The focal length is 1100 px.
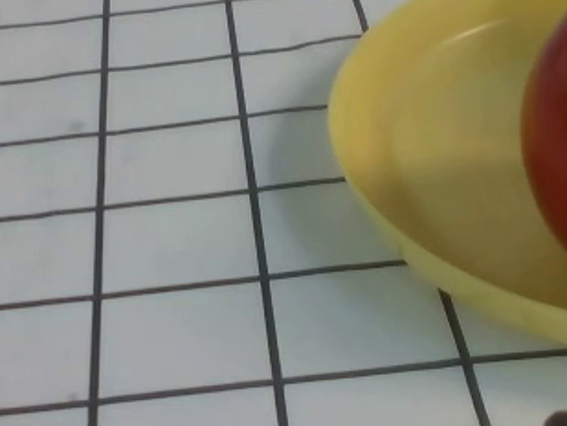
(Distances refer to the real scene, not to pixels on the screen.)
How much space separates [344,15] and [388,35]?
0.050 meters

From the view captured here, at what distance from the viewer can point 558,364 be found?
11.04 inches

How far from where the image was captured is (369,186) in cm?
32.4

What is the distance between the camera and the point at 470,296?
0.283 m

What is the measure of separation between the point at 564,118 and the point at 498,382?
6.6cm

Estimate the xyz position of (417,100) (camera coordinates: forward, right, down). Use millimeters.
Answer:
(366, 43, -37)

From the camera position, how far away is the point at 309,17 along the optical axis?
1.368 feet

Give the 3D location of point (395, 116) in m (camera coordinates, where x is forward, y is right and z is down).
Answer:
(0.359, 0.036, -0.031)

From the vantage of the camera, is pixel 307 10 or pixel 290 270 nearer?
pixel 290 270

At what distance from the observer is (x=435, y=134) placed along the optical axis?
13.85 inches

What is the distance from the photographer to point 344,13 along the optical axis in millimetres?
417

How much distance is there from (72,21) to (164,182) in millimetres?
114

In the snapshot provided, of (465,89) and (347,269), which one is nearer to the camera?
(347,269)

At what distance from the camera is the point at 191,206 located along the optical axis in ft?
1.109

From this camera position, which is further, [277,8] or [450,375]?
[277,8]

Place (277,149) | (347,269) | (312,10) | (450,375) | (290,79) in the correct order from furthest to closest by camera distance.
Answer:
(312,10)
(290,79)
(277,149)
(347,269)
(450,375)

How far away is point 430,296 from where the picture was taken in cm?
30.1

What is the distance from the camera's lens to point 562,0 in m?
0.393

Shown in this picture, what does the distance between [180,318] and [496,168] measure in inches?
4.19

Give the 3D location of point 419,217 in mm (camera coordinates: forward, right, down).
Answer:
(322, 39, 1)

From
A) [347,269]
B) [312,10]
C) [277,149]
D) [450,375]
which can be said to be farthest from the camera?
[312,10]

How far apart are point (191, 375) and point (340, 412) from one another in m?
0.041

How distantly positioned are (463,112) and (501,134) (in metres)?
0.016
